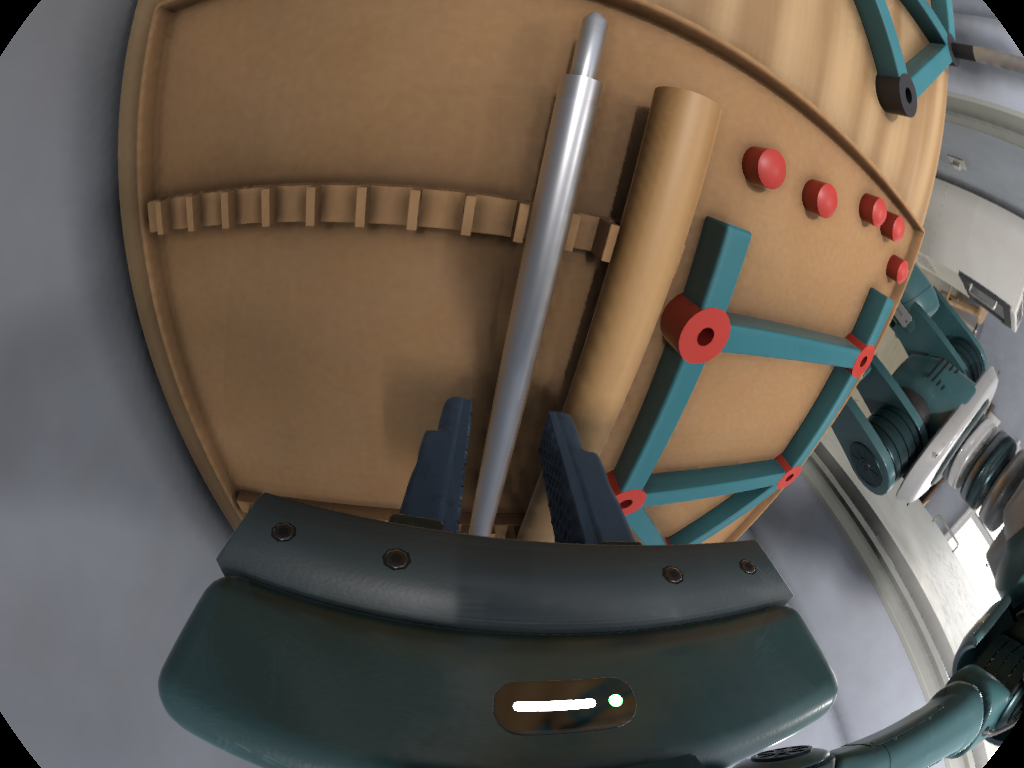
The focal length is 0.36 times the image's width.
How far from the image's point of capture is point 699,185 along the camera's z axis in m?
0.112

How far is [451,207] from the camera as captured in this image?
0.436 feet

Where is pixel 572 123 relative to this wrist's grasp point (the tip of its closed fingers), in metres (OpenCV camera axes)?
(0.024, -0.109, -0.046)

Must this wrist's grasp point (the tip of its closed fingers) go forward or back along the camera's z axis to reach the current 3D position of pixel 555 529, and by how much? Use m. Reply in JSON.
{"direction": "back", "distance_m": 0.042}

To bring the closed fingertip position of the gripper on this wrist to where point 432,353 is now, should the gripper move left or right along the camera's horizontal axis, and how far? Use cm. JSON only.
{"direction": "left", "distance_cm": 3.8}

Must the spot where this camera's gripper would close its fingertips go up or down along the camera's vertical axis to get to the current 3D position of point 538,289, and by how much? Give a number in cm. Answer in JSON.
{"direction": "up", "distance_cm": 5.5}

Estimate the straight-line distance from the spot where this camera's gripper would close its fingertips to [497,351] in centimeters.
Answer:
5.1

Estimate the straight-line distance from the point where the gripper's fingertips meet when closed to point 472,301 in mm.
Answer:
62

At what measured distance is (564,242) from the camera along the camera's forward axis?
5.30 inches

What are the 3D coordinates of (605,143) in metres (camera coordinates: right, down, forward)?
(0.041, -0.105, 0.133)

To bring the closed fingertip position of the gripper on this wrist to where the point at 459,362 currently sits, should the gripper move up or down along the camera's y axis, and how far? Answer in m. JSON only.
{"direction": "up", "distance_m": 0.029}

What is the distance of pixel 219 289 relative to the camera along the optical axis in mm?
143

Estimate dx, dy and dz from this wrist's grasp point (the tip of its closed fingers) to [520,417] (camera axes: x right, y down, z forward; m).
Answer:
(0.007, 0.000, 0.032)

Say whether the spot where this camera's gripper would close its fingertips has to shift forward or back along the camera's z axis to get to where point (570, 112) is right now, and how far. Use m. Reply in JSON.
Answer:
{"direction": "back", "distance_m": 0.049}

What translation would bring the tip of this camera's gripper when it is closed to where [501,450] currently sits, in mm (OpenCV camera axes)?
(-3, 18, 41)

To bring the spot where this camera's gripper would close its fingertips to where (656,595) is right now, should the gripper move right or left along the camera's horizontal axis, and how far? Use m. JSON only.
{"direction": "right", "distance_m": 0.028}

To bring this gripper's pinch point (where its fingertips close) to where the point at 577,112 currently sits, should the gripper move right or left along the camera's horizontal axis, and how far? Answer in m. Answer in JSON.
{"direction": "right", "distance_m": 0.025}

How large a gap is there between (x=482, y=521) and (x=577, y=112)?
0.755ft
